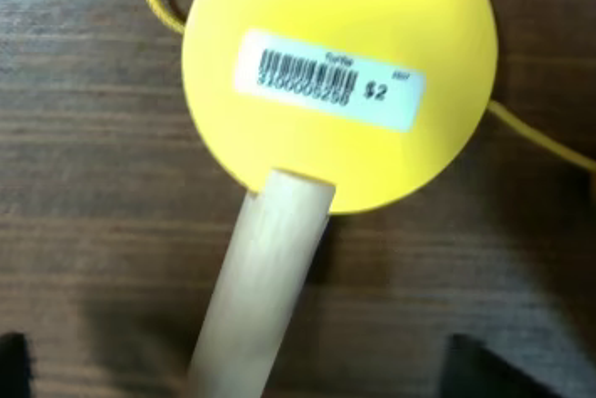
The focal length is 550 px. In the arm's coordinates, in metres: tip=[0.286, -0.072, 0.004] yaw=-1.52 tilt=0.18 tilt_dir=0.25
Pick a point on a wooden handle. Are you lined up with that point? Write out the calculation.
Wooden handle: pixel (247, 318)
Going straight down, the gripper lands at: (235, 349)
Gap right in the image ~ 0.002 m
Gap up in the image ~ 0.007 m
Image right, in the arm's axes = (cos(yaw), sin(yaw)) = (cos(-1.52), sin(-1.52)) = (0.051, -0.999)
Image up, in the arm's axes = (-sin(yaw), cos(yaw)) = (0.999, 0.051)
Move = gap right * image right + gap up * image up = 0.002 * (0.051, -0.999) + 0.007 * (0.999, 0.051) = (0.007, -0.002) m
New position = tip + move = (0.286, -0.072) + (0.007, -0.002) = (0.293, -0.074) m
Distance to move = sqrt(0.007**2 + (-0.002)**2) = 0.007 m
Lined up (within 0.02 m)? 0.007 < 0.02, so yes
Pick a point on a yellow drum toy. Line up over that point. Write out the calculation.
Yellow drum toy: pixel (339, 32)
Going straight down, the gripper lands at: (235, 349)
Gap right in the image ~ 0.017 m
Gap up in the image ~ 0.056 m
Image right, in the arm's axes = (cos(yaw), sin(yaw)) = (cos(-1.52), sin(-1.52)) = (0.051, -0.999)
Image up, in the arm's axes = (-sin(yaw), cos(yaw)) = (0.999, 0.051)
Move = gap right * image right + gap up * image up = 0.017 * (0.051, -0.999) + 0.056 * (0.999, 0.051) = (0.057, -0.014) m
New position = tip + move = (0.286, -0.072) + (0.057, -0.014) = (0.343, -0.086) m
Distance to move = sqrt(0.057**2 + (-0.014)**2) = 0.059 m
Lined up already (within 0.02 m)? 0.059 >= 0.02, so no
